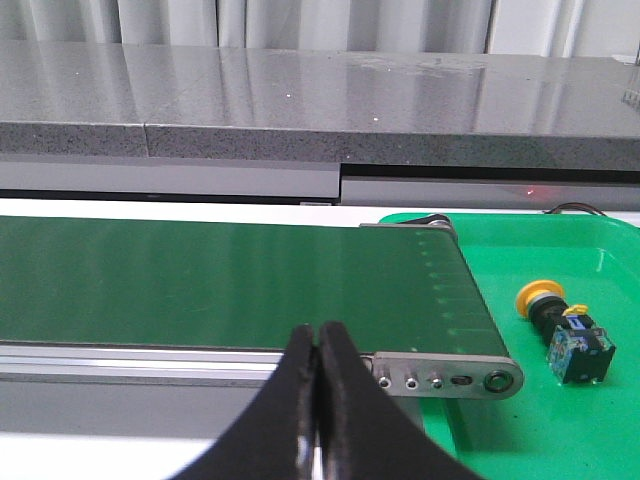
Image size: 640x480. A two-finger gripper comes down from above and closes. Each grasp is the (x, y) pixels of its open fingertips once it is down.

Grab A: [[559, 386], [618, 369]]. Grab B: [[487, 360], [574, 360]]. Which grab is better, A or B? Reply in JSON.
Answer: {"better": "A", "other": "finger_hits_object"}

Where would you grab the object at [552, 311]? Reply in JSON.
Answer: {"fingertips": [[547, 369], [615, 374]]}

